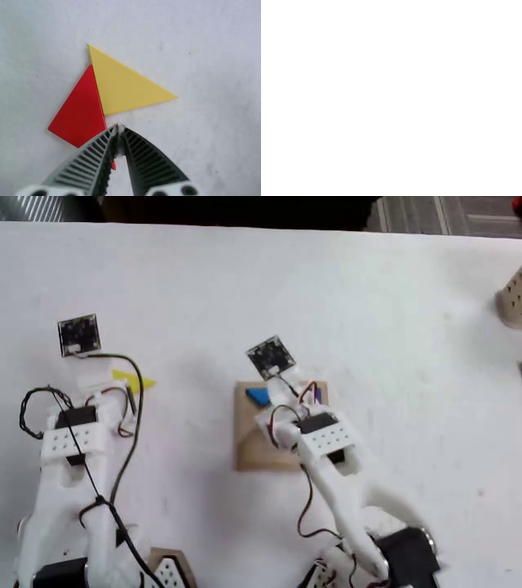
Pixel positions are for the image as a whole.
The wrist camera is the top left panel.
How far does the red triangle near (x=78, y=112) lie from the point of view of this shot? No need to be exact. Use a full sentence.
The red triangle near (x=78, y=112) is at a depth of 16 centimeters.
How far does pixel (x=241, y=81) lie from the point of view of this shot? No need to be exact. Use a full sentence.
Pixel (x=241, y=81) is at a depth of 16 centimeters.
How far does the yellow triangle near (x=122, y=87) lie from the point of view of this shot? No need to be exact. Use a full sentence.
The yellow triangle near (x=122, y=87) is at a depth of 16 centimeters.
